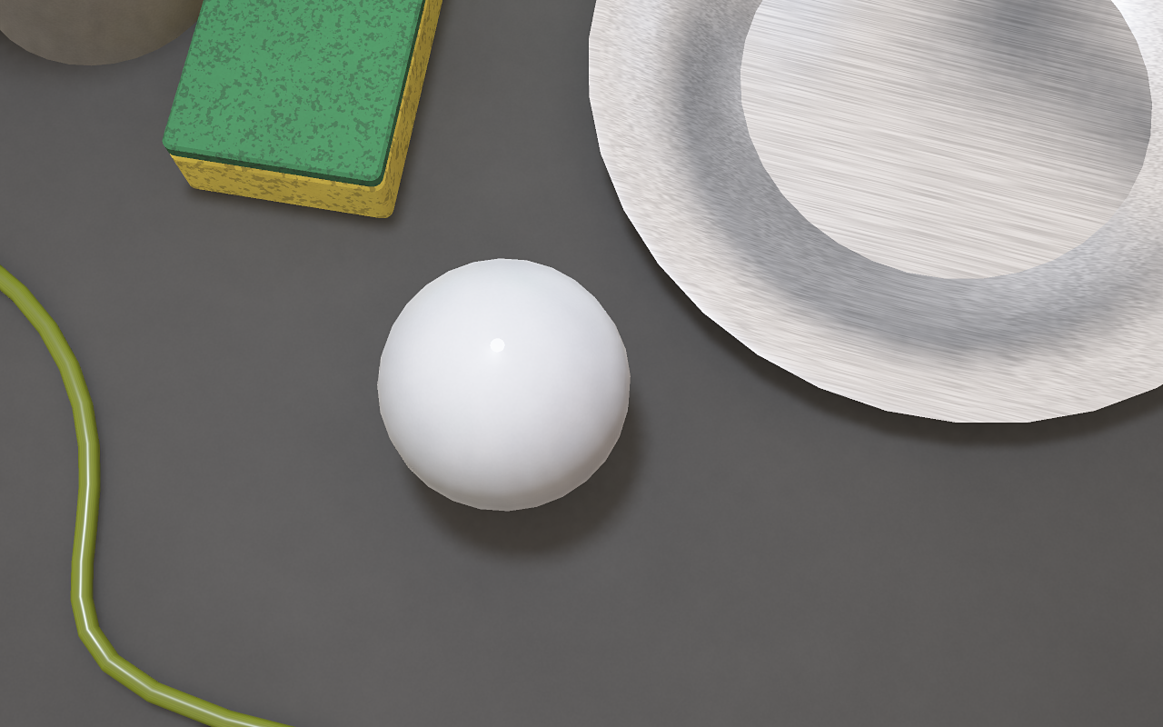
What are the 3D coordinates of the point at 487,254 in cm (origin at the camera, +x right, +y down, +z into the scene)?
(-2.8, -3.3, 39.4)

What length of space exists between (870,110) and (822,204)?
0.04 m

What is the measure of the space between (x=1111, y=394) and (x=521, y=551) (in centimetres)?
17.1

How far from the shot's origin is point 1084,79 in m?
0.41

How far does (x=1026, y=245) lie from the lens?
0.39m

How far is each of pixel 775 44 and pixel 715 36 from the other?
0.064 feet

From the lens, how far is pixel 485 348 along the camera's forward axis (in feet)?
1.03

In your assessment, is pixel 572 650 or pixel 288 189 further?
pixel 288 189

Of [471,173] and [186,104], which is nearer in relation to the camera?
[186,104]

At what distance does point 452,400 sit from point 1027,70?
0.720 ft

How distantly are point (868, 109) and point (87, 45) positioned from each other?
0.24 meters

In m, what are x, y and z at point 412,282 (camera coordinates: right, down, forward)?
(-0.051, -0.024, 0.391)

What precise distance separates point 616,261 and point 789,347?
0.06 m

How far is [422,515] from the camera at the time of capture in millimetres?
370

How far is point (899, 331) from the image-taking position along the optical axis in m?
0.38

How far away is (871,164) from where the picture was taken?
39.9 centimetres

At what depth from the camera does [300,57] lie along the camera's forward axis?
38.1 centimetres

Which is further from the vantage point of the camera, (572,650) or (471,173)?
(471,173)

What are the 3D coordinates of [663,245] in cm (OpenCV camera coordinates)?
(2.4, -3.4, 37.7)

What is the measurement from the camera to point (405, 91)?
38.6cm

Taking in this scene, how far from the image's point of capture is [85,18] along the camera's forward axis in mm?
388
